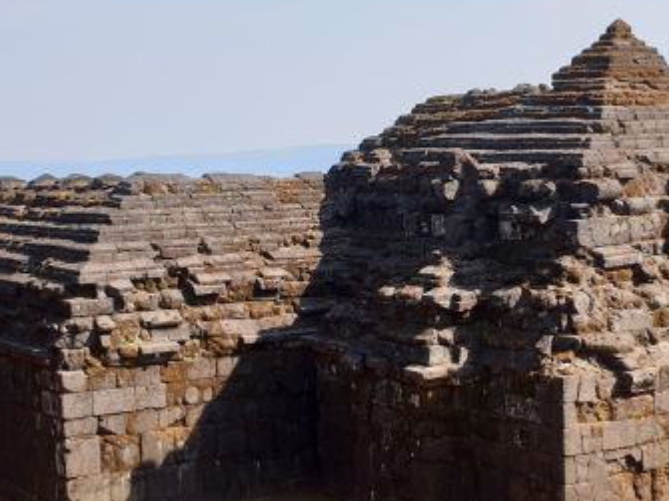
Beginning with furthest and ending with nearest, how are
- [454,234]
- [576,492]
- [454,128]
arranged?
[454,128]
[454,234]
[576,492]

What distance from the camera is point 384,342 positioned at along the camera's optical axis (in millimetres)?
15068

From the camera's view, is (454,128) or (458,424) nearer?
(458,424)

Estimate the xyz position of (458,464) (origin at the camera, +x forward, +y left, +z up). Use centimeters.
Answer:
(1424, -125, -217)

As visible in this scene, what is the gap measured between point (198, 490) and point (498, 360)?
4477 mm

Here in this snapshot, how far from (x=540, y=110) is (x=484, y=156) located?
1046mm

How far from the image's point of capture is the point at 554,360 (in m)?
13.4

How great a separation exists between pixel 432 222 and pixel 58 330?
169 inches

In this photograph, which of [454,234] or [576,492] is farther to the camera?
[454,234]

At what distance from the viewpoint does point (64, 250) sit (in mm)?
16743

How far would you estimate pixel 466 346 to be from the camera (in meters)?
14.3

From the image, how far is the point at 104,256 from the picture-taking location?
1629 cm

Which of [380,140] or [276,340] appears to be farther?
[380,140]

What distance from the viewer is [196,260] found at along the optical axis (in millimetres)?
16767

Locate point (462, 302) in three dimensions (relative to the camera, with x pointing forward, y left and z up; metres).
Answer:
(14.38, -1.30, -0.53)

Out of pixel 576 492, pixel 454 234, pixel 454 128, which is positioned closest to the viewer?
pixel 576 492

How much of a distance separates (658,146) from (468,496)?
452 cm

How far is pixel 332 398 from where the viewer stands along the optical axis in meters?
16.5

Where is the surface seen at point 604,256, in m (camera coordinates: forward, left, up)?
(14.18, -2.73, -0.06)

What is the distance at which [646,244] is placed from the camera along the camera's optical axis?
14603 millimetres

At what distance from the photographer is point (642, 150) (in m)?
15.4

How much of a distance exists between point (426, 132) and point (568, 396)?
26.4 ft

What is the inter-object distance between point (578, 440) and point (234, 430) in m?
4.98
